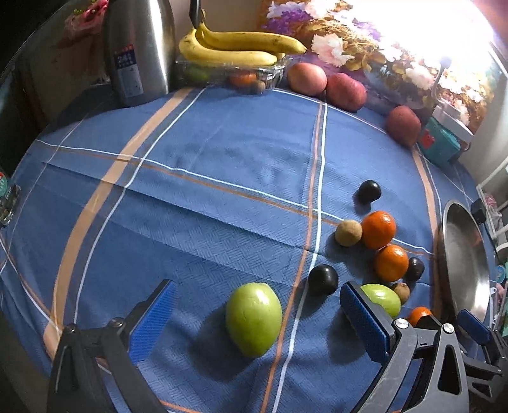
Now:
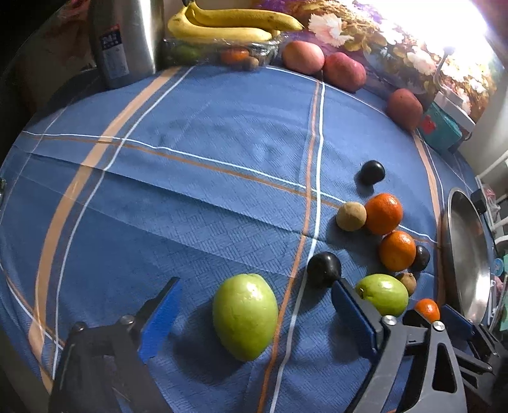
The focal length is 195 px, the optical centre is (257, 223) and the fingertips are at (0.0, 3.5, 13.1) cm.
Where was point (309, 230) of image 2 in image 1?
[311, 245]
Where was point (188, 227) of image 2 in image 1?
[204, 242]
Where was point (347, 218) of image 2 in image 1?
[344, 234]
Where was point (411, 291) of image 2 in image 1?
[404, 300]
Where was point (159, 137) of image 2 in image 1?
[175, 159]
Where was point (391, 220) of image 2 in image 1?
[384, 236]
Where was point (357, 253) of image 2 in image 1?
[354, 265]
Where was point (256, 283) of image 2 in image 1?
[264, 290]
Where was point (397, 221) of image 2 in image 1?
[391, 236]
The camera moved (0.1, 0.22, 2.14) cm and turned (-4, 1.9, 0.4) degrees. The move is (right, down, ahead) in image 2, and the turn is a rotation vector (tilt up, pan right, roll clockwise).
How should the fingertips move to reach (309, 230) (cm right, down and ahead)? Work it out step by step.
In image 1: (311, 245)
Lens distortion: small
Corrected for the turn = (311, 245) rotated by (4, -1.9, -0.4) degrees = (304, 231)
Parallax in x = 304 - 309 = -5 px, too small to triangulate
Depth by eye: about 14.7 cm
Right of the camera: about 4.1 cm
Down from the camera: about 0.5 cm
From the fingertips = (right, down, depth) - fingertips = (4.1, 0.5, 14.7) - (0.0, 3.5, 13.1) = (4.1, -3.0, 1.6) cm
Between the fingers? no
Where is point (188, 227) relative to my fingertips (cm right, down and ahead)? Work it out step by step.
In image 1: (204, 242)
Lens distortion: small
Corrected for the turn = (204, 242) rotated by (4, -1.9, -0.4) degrees = (197, 229)
Parallax in x = 197 - 188 = 9 px, too small to triangulate
Depth by eye: about 13.3 cm
Right of the camera: about -4.9 cm
Down from the camera: about 0.3 cm
From the fingertips = (right, down, depth) - fingertips = (-4.9, 0.3, 13.3) - (0.0, 3.5, 13.1) = (-4.9, -3.2, 0.2) cm
Between the fingers? no
